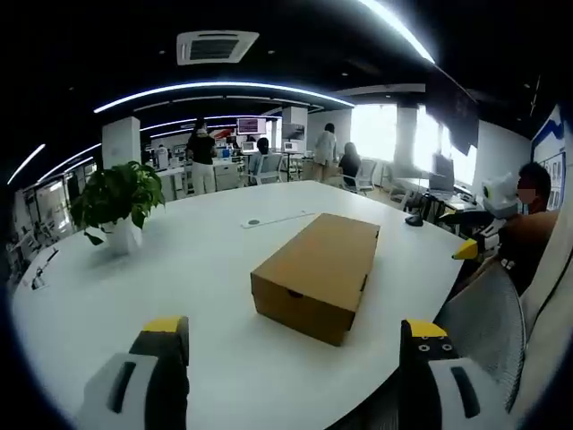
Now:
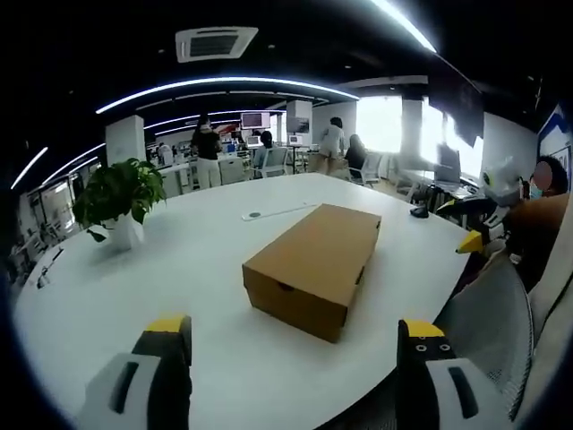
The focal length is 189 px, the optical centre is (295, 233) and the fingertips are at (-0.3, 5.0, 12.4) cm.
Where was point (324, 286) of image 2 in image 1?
[331, 293]
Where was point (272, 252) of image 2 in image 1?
[279, 260]
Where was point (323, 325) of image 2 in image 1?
[328, 329]
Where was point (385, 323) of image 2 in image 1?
[385, 327]
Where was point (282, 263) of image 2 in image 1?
[289, 272]
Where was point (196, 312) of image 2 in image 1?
[199, 317]
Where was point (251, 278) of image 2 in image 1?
[259, 285]
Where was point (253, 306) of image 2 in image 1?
[258, 312]
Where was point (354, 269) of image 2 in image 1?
[357, 277]
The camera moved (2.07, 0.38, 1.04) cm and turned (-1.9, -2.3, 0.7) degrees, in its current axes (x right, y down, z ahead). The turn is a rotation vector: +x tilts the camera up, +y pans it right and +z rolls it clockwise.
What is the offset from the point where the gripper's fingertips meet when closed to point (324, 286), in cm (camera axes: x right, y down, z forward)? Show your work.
In image 1: (331, 293)
Lens distortion: too large to triangulate
Estimated depth ≈ 22.1 cm
Right of the camera ≈ 3.5 cm
Down from the camera ≈ 6.4 cm
Offset = (right, down, depth) − fingertips = (3.5, 6.4, 22.1) − (-0.3, 5.0, 12.4) = (3.8, 1.4, 9.7) cm
Between the fingers? no
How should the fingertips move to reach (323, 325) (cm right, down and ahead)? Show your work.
In image 1: (328, 329)
Lens distortion: too large to triangulate
Estimated depth ≈ 22.7 cm
Right of the camera ≈ 3.7 cm
Down from the camera ≈ 12.2 cm
Offset = (right, down, depth) − fingertips = (3.7, 12.2, 22.7) − (-0.3, 5.0, 12.4) = (4.0, 7.2, 10.3) cm
Between the fingers? no
